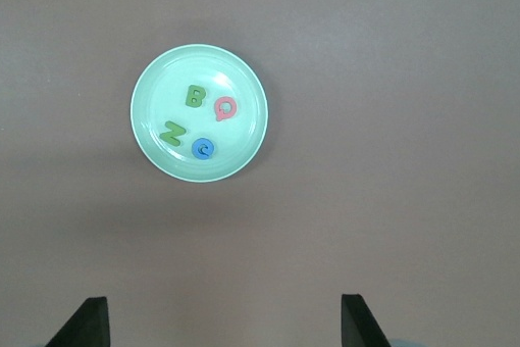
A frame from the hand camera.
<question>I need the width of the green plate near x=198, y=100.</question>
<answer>I'd estimate 19.8 cm.</answer>
